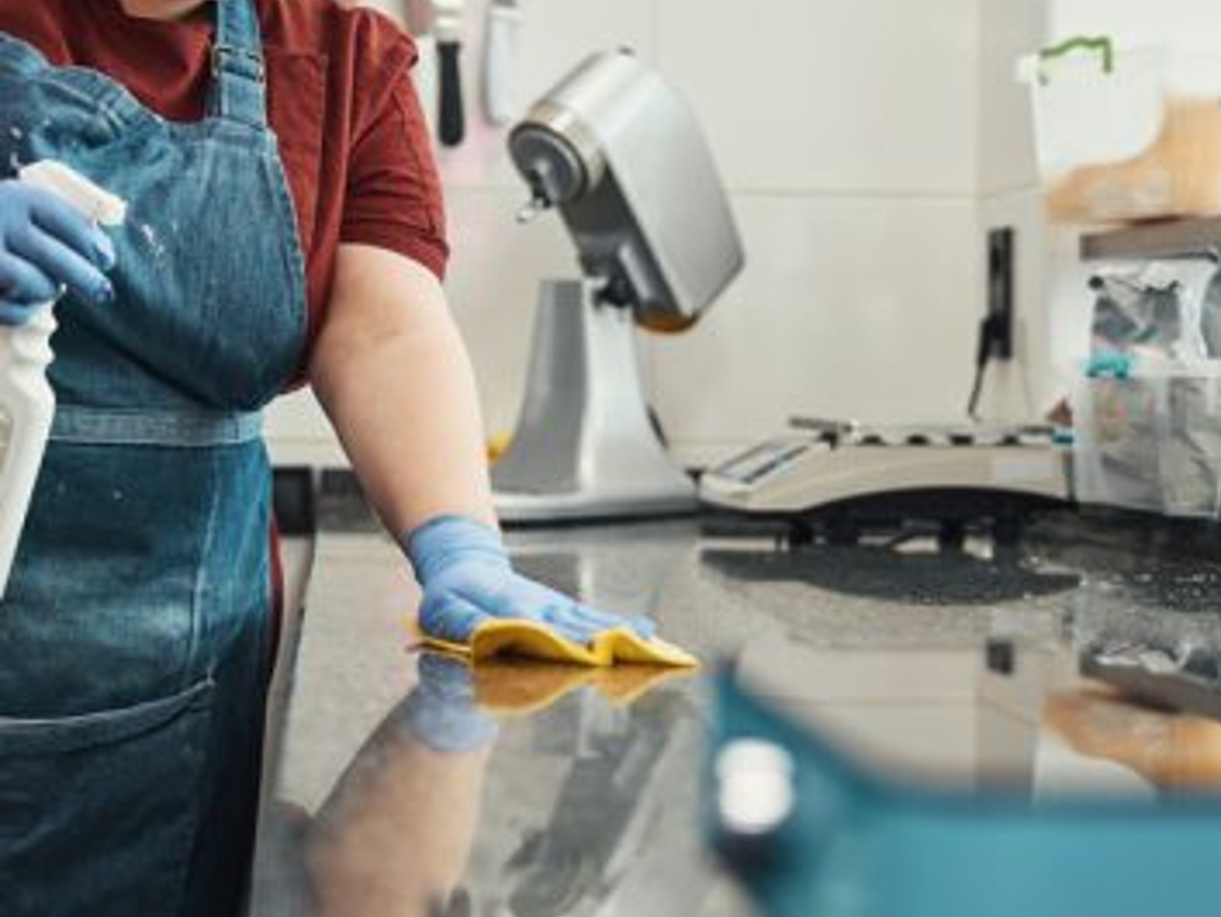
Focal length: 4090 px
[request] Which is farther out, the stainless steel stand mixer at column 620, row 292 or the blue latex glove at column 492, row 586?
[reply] stainless steel stand mixer
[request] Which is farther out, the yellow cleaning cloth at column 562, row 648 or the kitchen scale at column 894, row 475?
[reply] kitchen scale
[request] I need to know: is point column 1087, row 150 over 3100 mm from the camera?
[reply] Yes.
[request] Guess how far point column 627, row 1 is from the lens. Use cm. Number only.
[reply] 468.3
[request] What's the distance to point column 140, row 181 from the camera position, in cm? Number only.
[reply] 299.3
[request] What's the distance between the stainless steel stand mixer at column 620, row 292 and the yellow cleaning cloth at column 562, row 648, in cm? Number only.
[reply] 168.5
